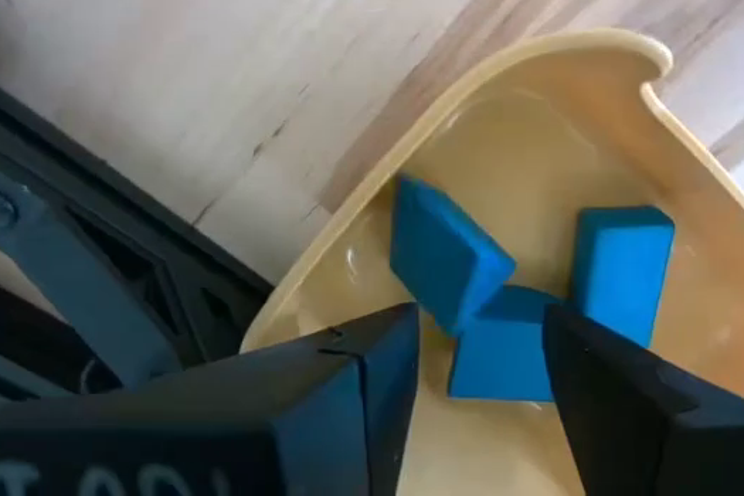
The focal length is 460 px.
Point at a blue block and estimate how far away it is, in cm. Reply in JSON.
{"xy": [625, 234], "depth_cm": 12.5}
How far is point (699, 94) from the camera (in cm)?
13.5
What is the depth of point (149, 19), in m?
0.111
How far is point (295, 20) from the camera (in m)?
0.115
